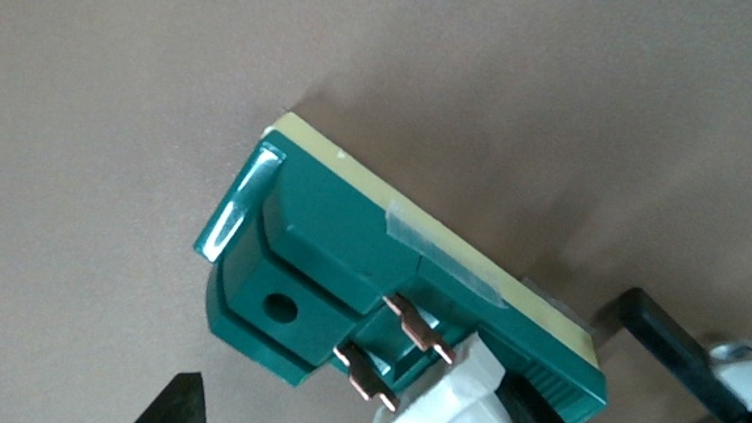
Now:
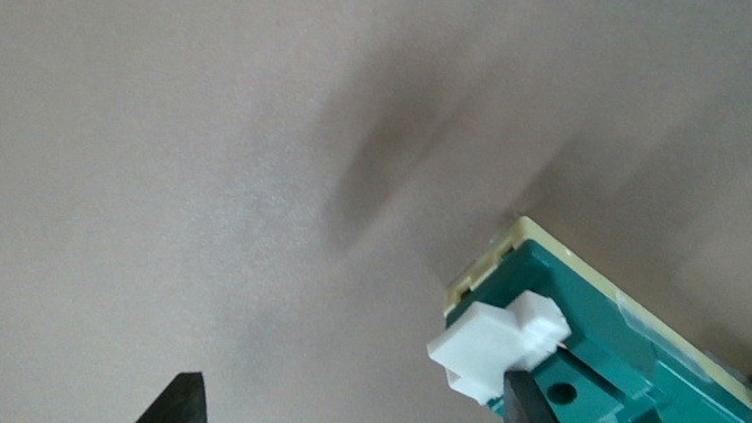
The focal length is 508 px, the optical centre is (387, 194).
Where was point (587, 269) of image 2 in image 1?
[362, 173]
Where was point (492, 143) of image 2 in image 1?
[238, 19]
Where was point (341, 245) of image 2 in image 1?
[101, 159]
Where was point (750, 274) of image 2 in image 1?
[560, 179]
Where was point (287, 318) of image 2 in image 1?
[62, 254]
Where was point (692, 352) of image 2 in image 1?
[496, 277]
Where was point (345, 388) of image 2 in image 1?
[141, 339]
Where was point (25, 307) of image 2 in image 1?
out of view
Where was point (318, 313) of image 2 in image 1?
[93, 246]
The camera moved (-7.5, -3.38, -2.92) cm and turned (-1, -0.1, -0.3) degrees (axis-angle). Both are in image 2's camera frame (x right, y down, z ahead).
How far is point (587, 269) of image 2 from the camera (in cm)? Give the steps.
Match in image 1: (362, 173)
Lens distortion: small
Corrected for the turn = (362, 173) rotated by (1, 0.1, 0.3) degrees = (363, 164)
Parallax in x = 363 − 587 = -224 px
Pixels from centre = 363 − 387 = -24 px
Depth = (focal length × move right − pixels from centre × move ahead) / parallax = (508 × (-7.5) − (-24) × (-2.92)) / (-224) = (-3810 − 70.08) / (-224) = -3880.08 / (-224) = 17.3 cm
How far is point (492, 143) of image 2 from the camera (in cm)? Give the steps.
Match in image 1: (238, 19)
Lens distortion: small
Corrected for the turn = (238, 19) rotated by (1, 0.1, 0.3) degrees = (239, 8)
Parallax in x = 239 − 492 = -253 px
Pixels from centre = 239 − 387 = -148 px
Depth = (focal length × move right − pixels from centre × move ahead) / parallax = (508 × (-7.5) − (-148) × (-2.92)) / (-253) = (-3810 − 432.16) / (-253) = -4242.16 / (-253) = 16.8 cm
